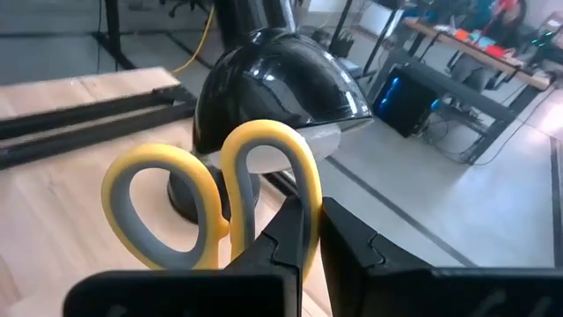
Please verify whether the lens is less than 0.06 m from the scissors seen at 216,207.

no

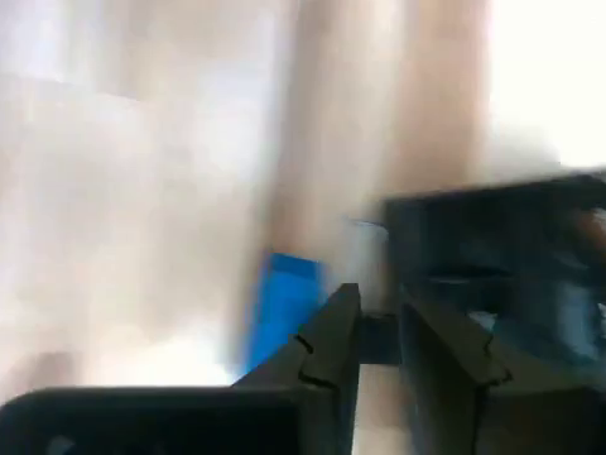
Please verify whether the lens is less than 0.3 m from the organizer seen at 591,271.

yes

